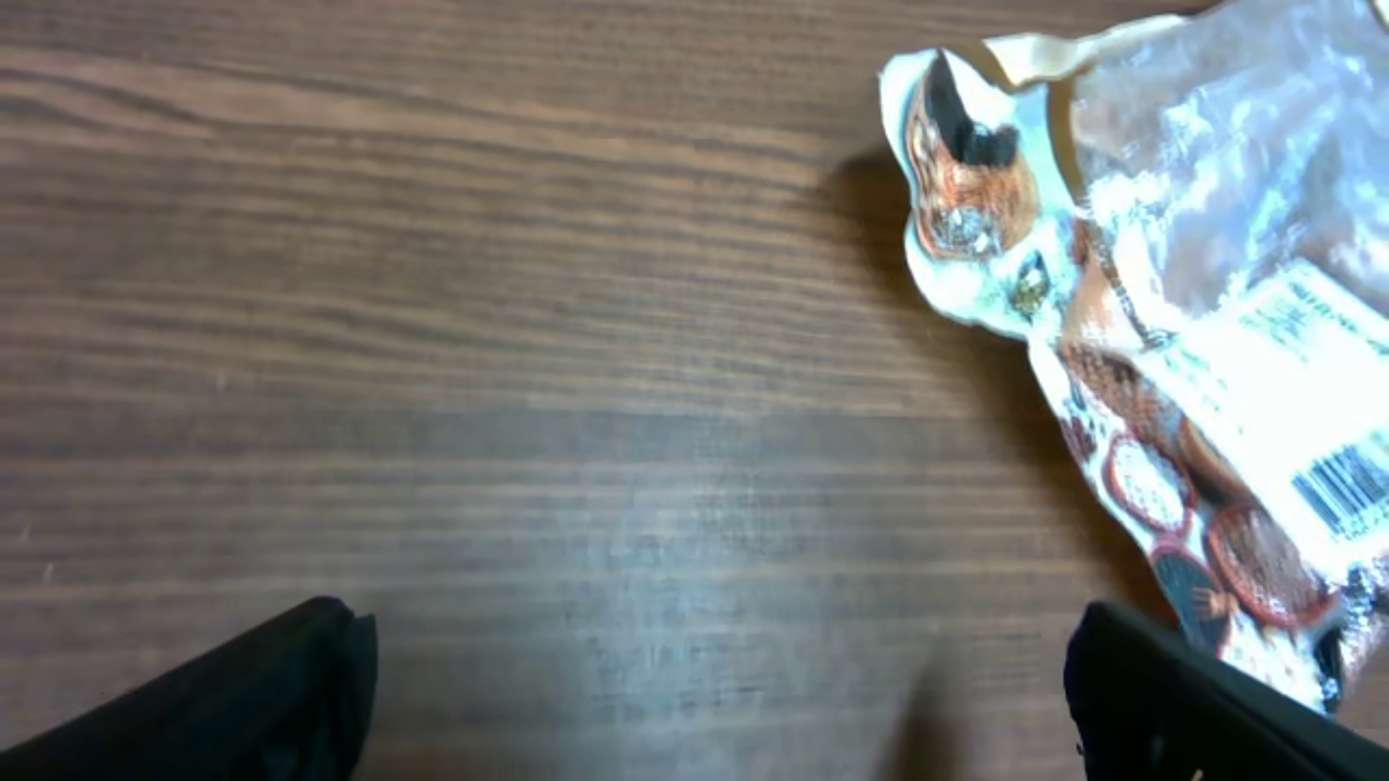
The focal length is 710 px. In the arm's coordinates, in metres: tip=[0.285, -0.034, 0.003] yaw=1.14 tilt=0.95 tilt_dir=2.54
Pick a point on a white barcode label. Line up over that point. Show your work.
White barcode label: at (1346, 465)
Going straight down, the gripper lands at: (664, 657)
Gap right in the image ~ 0.120 m
Gap up in the image ~ 0.034 m
Image right, in the arm's axes = (cos(yaw), sin(yaw)) = (cos(1.14), sin(1.14)) = (0.418, 0.909)
Image up, in the arm's axes = (-sin(yaw), cos(yaw)) = (-0.909, 0.418)
Move = gap right * image right + gap up * image up = 0.120 * (0.418, 0.909) + 0.034 * (-0.909, 0.418) = (0.019, 0.123) m
New position = tip + move = (0.285, -0.034) + (0.019, 0.123) = (0.304, 0.089) m
Distance to move = sqrt(0.019**2 + 0.123**2) = 0.124 m
Lined up to begin with (within 0.02 m)? 0.124 >= 0.02, so no
